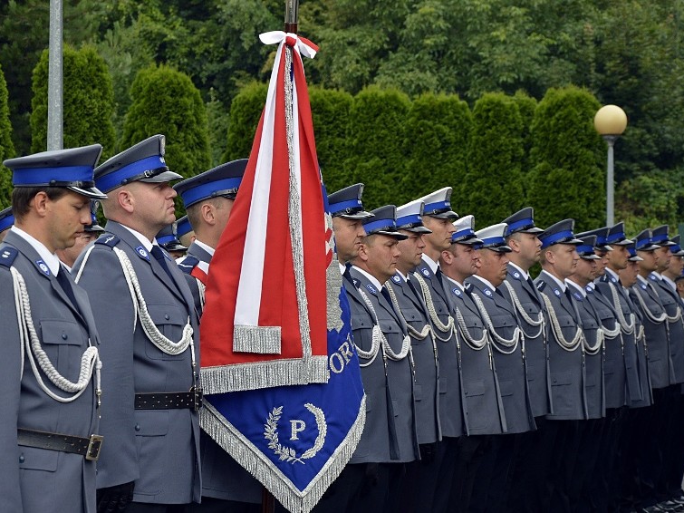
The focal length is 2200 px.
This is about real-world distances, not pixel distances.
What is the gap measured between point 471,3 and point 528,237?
125 feet

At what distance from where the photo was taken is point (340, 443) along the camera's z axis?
8.99 m

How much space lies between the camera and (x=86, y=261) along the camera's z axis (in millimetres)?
7874

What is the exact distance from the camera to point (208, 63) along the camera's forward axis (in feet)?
181

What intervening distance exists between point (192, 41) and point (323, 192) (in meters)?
46.4

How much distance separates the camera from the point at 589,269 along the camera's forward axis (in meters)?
15.6

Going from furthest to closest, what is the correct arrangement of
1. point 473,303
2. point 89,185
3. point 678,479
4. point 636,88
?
point 636,88 > point 678,479 > point 473,303 > point 89,185

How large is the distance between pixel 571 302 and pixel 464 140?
17.9m

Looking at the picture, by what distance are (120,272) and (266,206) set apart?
118 centimetres

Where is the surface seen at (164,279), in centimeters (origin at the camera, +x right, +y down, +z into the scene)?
(-65, 9, 812)

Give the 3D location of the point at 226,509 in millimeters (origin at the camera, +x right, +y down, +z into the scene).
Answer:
(-477, 1042, 9064)

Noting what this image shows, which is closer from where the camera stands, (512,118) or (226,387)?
(226,387)

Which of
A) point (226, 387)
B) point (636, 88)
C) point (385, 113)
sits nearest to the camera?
point (226, 387)

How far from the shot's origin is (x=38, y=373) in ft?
21.2

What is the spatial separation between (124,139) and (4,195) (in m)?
2.99

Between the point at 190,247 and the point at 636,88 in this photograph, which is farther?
the point at 636,88

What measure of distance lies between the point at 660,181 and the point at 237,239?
158 ft

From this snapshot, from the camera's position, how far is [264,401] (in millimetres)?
8699

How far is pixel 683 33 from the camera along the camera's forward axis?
59.0m

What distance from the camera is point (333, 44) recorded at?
5219cm

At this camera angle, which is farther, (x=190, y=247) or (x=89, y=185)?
(x=190, y=247)

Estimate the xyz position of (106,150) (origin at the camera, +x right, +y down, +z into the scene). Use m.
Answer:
(-2.76, -1.24, 25.78)

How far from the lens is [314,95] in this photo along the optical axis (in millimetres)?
31547
